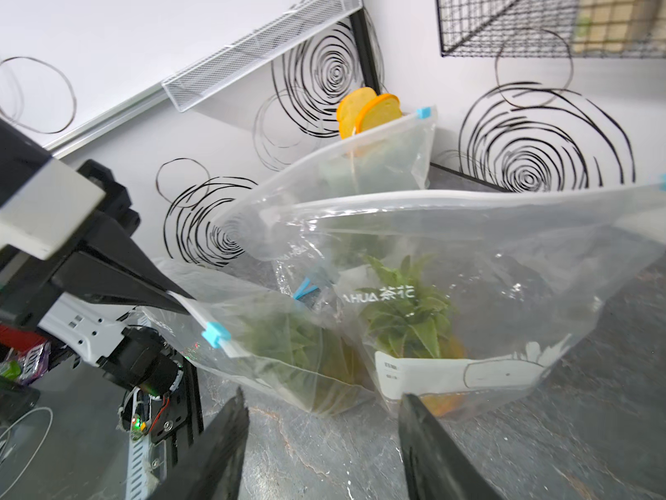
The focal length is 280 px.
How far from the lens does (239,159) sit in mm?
720

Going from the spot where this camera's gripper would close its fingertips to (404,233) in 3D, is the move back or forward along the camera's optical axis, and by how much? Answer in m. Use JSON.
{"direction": "forward", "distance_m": 0.114}

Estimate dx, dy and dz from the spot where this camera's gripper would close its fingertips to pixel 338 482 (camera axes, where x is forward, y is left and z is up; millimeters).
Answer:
(256, -9, -222)

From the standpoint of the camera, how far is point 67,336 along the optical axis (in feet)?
1.27

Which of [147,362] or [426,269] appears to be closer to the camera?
[426,269]

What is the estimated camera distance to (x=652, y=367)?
332 millimetres

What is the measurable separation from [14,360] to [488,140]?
131.3cm

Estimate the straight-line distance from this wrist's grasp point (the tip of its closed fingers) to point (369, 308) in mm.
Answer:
147

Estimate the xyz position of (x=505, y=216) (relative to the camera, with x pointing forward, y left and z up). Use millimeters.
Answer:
(181, -109, 20)

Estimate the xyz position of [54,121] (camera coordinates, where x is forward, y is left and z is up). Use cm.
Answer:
(52.1, 54.4, 23.3)

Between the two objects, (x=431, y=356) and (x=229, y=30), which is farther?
(x=229, y=30)

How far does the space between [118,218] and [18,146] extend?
0.397ft

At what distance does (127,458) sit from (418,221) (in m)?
0.60

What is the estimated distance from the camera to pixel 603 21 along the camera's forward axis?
23.3 cm

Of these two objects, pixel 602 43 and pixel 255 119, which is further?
pixel 255 119

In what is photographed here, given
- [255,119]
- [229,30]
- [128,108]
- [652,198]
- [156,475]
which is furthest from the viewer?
[255,119]

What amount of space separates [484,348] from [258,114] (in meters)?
0.69

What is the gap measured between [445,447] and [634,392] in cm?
41.1

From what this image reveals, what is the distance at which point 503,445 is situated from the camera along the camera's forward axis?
0.33 m

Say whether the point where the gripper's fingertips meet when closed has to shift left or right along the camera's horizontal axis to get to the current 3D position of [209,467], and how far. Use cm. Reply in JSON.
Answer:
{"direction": "left", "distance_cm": 2.6}

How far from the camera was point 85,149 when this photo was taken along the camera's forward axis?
56.1cm

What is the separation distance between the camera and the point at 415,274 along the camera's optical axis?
223mm

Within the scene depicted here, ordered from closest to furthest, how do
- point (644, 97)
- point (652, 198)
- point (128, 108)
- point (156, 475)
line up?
point (652, 198) < point (644, 97) < point (156, 475) < point (128, 108)

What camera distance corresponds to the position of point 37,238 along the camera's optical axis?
10.1 centimetres

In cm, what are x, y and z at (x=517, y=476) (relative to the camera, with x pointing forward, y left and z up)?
(30.7, -19.7, -22.6)

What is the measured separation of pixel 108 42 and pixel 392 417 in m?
0.78

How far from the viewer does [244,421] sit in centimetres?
9.5
